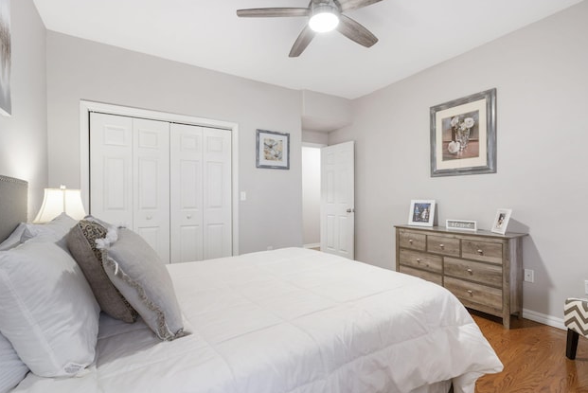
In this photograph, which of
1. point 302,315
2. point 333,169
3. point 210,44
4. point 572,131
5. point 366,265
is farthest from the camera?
point 333,169

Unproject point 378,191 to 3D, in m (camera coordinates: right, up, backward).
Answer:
(1.23, 0.07, -4.16)

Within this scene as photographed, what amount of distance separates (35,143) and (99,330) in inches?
78.6

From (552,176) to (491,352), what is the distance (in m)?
1.87

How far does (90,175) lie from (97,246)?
93.9 inches

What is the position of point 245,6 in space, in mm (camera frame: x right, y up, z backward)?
(-395, 1563, -2342)

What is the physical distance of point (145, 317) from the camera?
1001 mm

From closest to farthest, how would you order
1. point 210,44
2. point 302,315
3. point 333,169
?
point 302,315 < point 210,44 < point 333,169

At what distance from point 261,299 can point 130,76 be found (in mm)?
2933

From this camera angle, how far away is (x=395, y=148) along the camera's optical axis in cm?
391

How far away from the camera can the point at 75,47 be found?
111 inches

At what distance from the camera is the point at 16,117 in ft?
5.95

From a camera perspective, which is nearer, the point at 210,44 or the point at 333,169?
the point at 210,44

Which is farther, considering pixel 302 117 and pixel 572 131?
pixel 302 117

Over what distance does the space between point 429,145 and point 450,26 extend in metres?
1.31

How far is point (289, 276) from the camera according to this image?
1.75 m

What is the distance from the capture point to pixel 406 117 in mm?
3743

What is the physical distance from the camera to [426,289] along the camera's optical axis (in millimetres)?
1480

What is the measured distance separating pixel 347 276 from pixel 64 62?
10.7 ft

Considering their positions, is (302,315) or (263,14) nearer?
(302,315)

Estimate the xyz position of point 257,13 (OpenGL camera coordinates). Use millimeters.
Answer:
(-260, 1293, -2016)

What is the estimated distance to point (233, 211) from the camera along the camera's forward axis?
12.1ft

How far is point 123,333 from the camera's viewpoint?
1061 millimetres
